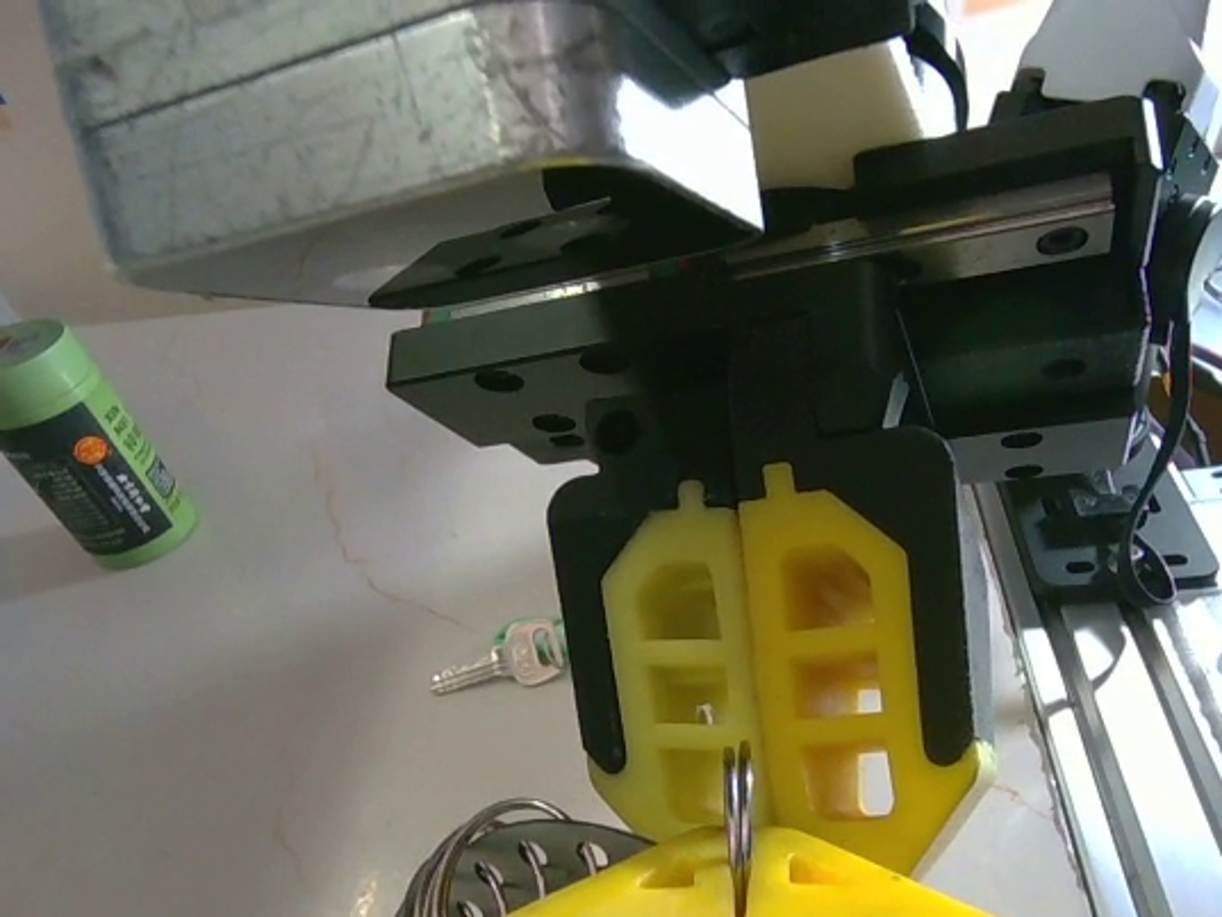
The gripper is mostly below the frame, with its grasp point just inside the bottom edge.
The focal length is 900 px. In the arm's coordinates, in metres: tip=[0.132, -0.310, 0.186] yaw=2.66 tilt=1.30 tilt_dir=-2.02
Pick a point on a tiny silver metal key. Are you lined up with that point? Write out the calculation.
Tiny silver metal key: at (506, 663)
Spot straight below the gripper: below the image
Error right in the image ≈ -0.113 m
Error up in the image ≈ 0.184 m
Image right, in the arm's axes = (cos(yaw), sin(yaw)) = (cos(2.66), sin(2.66)) = (-0.886, 0.463)
Image up, in the arm's axes = (-sin(yaw), cos(yaw)) = (-0.463, -0.886)
Move = error right × image right + error up × image up = -0.113 × (-0.886, 0.463) + 0.184 × (-0.463, -0.886) = (0.015, -0.215) m
Target = tip + move = (0.132, -0.310) + (0.015, -0.215) = (0.147, -0.525) m
Distance to move = √(0.015² + (-0.215)²) = 0.216 m
Lined up (within 0.02 m)? 0.216 ≥ 0.02, so no
